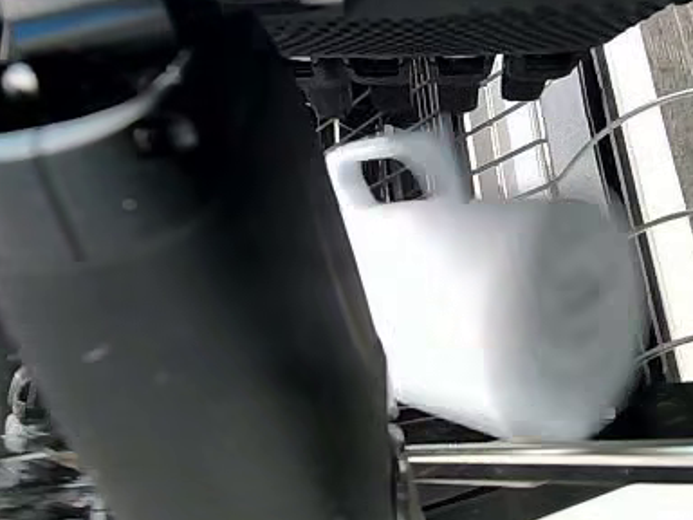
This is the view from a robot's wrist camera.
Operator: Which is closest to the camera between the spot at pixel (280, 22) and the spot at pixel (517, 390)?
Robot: The spot at pixel (280, 22).
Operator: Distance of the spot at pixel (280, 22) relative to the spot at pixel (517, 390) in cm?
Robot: 12.4 centimeters.
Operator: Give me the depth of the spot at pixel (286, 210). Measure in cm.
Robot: 5.8 centimeters.
